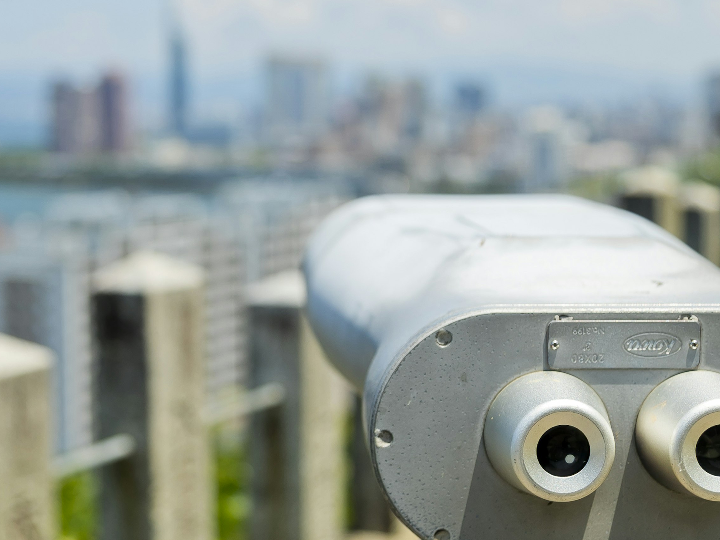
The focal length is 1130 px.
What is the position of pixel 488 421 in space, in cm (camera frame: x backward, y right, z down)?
(-93, 10, 12)

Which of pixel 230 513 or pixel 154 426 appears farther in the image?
pixel 230 513

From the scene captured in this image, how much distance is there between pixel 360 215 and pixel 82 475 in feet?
8.09

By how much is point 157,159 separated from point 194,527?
205 feet

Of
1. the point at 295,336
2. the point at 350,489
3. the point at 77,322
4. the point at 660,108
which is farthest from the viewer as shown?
the point at 660,108

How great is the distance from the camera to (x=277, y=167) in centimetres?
5390

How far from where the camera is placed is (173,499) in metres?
2.41

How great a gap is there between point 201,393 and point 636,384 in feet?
5.33

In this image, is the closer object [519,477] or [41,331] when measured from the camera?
[519,477]

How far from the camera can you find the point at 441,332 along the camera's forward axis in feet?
3.01

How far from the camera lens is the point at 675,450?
0.90 meters

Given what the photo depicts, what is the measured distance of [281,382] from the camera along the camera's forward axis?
2939 mm

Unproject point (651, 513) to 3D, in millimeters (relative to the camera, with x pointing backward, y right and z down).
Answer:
(-961, 239, 201)

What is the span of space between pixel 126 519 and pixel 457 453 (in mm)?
1598

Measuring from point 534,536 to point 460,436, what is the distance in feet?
0.37

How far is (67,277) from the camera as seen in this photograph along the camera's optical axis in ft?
29.0

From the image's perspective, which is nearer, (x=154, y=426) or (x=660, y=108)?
(x=154, y=426)

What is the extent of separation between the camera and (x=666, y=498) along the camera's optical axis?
0.96m

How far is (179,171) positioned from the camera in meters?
55.2

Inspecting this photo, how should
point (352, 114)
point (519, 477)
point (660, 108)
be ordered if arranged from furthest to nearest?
point (660, 108) → point (352, 114) → point (519, 477)

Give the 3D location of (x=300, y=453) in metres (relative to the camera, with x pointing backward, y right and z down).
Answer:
(-2.96, -0.16, 0.48)

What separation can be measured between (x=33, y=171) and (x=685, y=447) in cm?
5905

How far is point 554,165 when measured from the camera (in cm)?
2358
